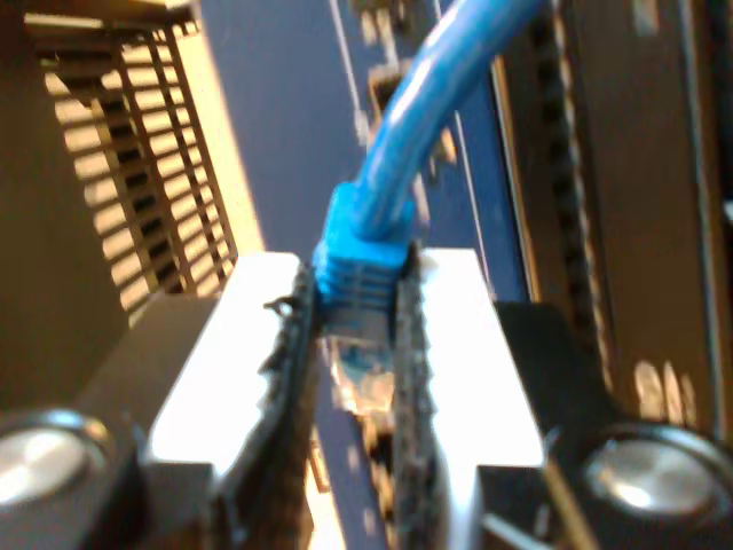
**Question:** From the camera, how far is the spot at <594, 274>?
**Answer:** 10.8 cm

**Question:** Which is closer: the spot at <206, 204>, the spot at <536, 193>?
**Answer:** the spot at <536, 193>

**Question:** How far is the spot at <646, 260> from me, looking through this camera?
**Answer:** 10.6 cm

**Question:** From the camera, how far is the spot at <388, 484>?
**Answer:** 13.8 cm

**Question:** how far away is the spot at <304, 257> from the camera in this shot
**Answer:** 12.3 cm

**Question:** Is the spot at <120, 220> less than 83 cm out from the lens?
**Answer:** yes

